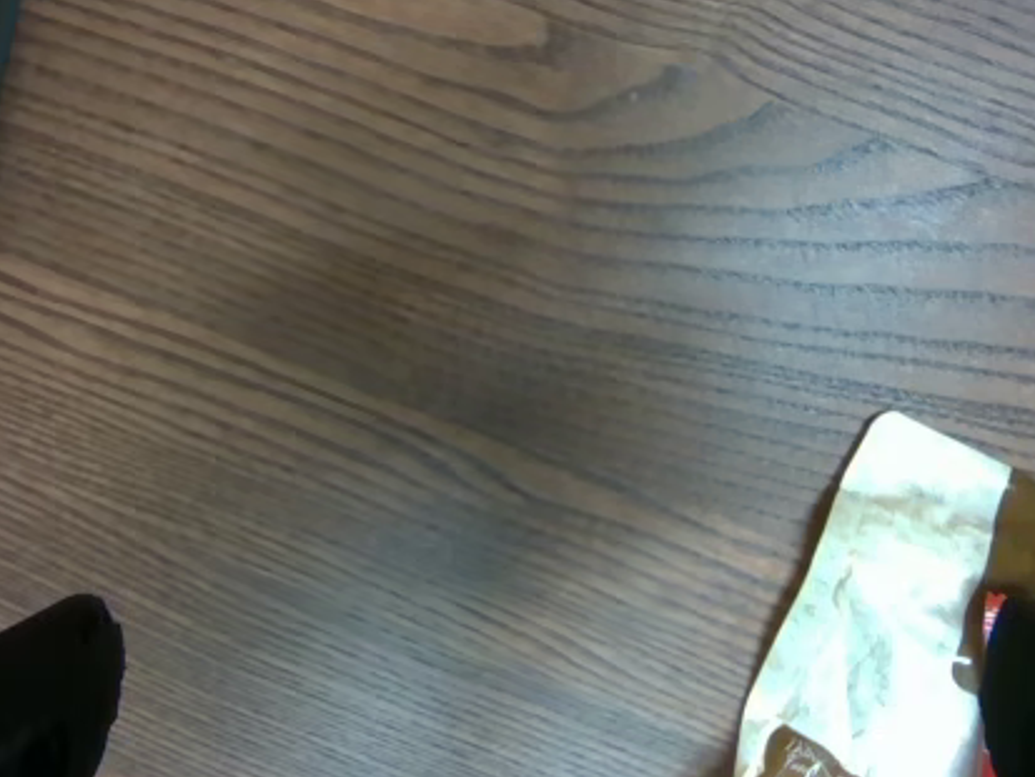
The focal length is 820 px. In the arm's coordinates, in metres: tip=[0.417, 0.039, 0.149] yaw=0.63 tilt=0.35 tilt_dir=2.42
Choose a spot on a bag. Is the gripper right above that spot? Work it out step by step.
Bag: at (913, 580)
Going straight down, the gripper lands at: (577, 408)
Offset right in the image ≈ 0.101 m
Offset up in the image ≈ -0.049 m
Image right, in the arm's axes = (cos(yaw), sin(yaw)) = (cos(0.63), sin(0.63)) = (0.808, 0.589)
Image up, in the arm's axes = (-sin(yaw), cos(yaw)) = (-0.589, 0.808)
Move = offset right * image right + offset up * image up = 0.101 * (0.808, 0.589) + (-0.049) * (-0.589, 0.808) = (0.110, 0.020) m
New position = tip + move = (0.417, 0.039) + (0.110, 0.020) = (0.527, 0.059) m
Distance to move = sqrt(0.110^2 + 0.020^2) = 0.112 m
Lined up (within 0.02 m)? 0.112 >= 0.02, so no
